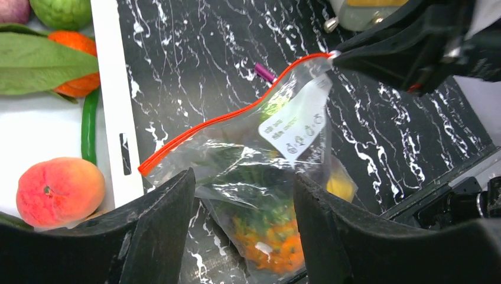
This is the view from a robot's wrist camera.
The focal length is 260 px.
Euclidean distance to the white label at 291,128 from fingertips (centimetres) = 12.2
